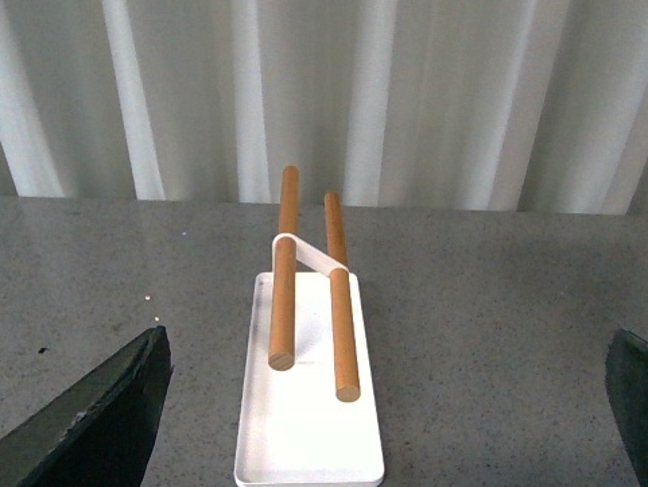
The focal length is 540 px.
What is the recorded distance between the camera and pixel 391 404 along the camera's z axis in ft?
1.450

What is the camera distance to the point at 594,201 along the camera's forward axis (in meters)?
0.733

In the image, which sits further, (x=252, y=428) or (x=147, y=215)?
(x=147, y=215)

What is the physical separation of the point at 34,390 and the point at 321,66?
0.463m

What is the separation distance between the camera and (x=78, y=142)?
0.723 m

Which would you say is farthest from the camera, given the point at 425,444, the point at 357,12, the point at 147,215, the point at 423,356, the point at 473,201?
the point at 473,201

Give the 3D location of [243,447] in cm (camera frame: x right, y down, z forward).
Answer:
(-6.0, 15.0, 40.0)

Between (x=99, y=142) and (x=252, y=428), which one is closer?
(x=252, y=428)

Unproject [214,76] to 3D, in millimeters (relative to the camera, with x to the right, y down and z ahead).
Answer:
(-137, -210, 676)

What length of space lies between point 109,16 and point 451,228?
47.4cm

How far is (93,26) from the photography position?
24.87 inches

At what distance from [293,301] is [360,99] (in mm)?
382

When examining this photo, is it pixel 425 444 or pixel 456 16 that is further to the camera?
pixel 456 16

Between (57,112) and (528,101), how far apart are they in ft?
1.932

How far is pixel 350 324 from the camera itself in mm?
365

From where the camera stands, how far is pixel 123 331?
0.508m

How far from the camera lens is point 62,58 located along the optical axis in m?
0.657

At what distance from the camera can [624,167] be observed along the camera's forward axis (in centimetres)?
69.6

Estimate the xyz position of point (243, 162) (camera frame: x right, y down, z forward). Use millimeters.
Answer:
(-107, -107, 716)

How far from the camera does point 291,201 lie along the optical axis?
45.4 centimetres

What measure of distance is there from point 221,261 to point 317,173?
20.7cm

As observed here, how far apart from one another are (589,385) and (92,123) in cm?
66.0

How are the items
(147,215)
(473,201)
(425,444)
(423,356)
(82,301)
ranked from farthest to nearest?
(473,201) → (147,215) → (82,301) → (423,356) → (425,444)
